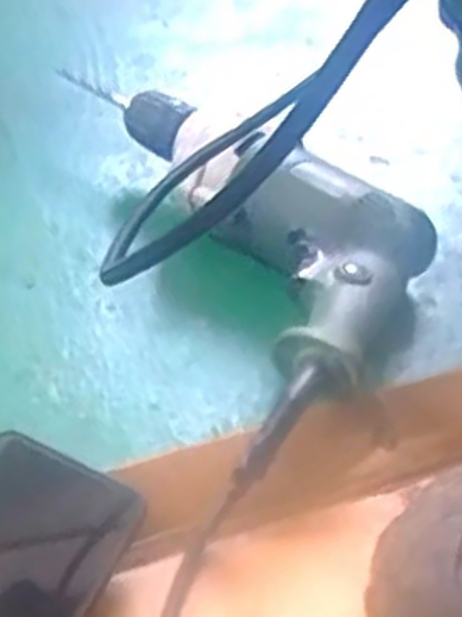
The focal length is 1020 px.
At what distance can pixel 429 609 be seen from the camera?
417 mm

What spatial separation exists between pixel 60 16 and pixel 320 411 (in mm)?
562

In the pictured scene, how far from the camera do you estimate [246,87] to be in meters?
0.89

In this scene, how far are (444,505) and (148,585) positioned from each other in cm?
13.7

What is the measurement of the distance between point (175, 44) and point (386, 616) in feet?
2.05

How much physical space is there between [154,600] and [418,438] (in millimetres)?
173

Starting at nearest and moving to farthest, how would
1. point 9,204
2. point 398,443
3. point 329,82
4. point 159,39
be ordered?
point 329,82 < point 398,443 < point 9,204 < point 159,39

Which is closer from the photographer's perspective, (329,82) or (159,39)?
(329,82)

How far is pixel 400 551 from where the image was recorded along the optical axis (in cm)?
44.2

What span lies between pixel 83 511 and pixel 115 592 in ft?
0.12

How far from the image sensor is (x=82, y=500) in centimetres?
44.6

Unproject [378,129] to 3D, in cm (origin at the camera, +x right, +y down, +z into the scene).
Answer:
(11.2, -13.6, 80.0)

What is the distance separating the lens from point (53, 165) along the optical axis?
73.5 centimetres

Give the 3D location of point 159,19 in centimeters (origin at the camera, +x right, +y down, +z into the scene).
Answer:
(-6.6, -26.4, 95.8)

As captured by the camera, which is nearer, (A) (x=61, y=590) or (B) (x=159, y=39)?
(A) (x=61, y=590)

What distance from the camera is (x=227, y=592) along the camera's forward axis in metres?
0.45

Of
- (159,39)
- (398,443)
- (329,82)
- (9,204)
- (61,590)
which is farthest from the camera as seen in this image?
(159,39)

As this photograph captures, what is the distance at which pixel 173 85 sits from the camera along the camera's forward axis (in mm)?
884

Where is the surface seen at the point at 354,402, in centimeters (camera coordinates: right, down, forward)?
(6.2, 4.8, 52.0)

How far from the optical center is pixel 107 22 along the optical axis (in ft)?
3.06

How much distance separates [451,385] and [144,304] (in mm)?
191

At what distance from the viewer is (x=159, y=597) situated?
44.1 centimetres
